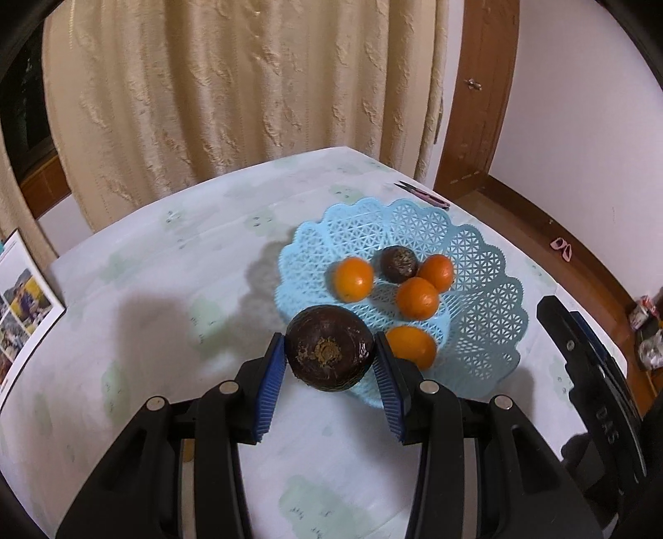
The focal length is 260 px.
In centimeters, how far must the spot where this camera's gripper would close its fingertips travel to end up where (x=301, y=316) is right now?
2.4

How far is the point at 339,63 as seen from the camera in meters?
0.517

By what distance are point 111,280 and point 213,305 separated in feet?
0.582

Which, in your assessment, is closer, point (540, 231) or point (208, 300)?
point (208, 300)

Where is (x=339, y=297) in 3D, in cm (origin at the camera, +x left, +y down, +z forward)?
(-1.0, 2.1, 22.6)

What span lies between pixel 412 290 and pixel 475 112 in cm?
173.6

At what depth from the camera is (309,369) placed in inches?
4.15

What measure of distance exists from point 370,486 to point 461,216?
0.369 meters

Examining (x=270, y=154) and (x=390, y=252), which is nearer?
(x=390, y=252)

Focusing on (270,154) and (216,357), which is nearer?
(216,357)

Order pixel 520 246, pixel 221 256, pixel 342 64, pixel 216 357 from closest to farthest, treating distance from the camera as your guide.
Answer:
pixel 216 357 < pixel 221 256 < pixel 342 64 < pixel 520 246

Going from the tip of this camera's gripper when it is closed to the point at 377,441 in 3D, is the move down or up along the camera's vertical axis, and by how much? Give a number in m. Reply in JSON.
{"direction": "down", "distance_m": 0.088}

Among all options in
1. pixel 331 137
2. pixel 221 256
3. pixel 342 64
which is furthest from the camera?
pixel 331 137

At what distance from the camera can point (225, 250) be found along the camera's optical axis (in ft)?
0.935

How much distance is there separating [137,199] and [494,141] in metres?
2.470

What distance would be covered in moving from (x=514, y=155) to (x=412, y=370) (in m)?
2.480

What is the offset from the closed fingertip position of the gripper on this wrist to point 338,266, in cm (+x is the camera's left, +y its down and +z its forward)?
(-0.9, -4.1, 9.7)

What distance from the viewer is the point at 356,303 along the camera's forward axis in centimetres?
23.7

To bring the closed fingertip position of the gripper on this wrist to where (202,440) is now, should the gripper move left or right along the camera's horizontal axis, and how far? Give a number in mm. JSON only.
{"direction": "left", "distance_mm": 32}

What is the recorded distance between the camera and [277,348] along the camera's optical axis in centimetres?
10.2

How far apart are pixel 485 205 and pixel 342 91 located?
1.862m

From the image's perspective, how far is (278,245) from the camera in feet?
0.960

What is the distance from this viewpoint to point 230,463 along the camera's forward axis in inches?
1.73

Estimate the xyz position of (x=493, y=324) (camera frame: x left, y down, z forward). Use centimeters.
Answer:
(-14.7, 4.5, 19.0)

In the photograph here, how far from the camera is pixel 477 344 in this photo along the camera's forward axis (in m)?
0.188

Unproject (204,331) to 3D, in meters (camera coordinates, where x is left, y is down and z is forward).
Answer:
(0.115, 0.054, 0.213)

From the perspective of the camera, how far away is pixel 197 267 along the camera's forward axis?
266mm
